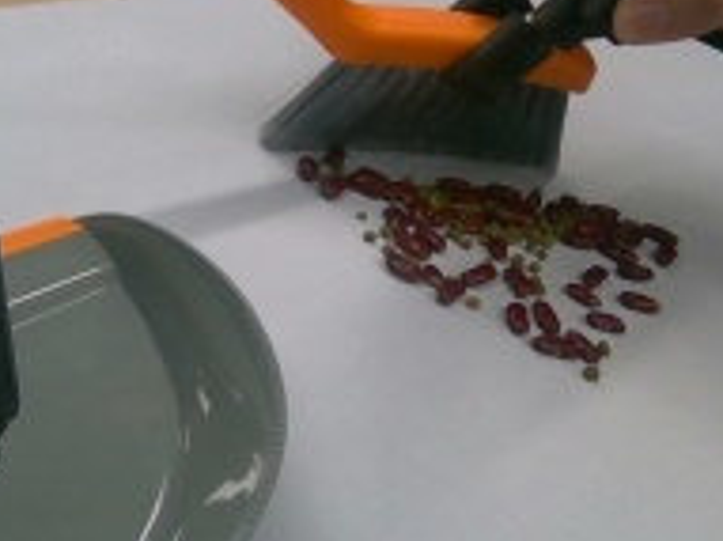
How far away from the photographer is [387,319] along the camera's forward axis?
0.28 meters

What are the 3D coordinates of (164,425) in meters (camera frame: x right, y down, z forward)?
(-0.053, 0.041, 0.219)

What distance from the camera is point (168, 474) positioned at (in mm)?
208

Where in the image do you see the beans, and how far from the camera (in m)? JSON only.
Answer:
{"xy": [512, 262], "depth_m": 0.324}

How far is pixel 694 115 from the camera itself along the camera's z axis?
50.1 cm

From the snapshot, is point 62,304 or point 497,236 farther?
point 497,236

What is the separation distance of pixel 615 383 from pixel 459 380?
0.185 feet

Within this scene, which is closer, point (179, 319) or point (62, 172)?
point (179, 319)

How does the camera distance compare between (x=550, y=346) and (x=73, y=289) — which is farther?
(x=550, y=346)

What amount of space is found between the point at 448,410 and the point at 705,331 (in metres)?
0.13

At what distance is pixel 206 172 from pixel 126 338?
10.7 cm

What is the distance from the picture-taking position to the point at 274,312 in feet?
0.89

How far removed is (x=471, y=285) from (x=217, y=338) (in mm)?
117

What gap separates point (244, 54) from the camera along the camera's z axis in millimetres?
427

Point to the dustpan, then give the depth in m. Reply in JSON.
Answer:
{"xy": [96, 414], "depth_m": 0.217}

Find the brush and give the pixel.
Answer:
[418, 73]

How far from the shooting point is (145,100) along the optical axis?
364 millimetres

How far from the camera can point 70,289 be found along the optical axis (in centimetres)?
24.9

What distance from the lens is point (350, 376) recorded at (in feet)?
0.84

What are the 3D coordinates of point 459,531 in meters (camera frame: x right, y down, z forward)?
(0.026, 0.069, 0.220)
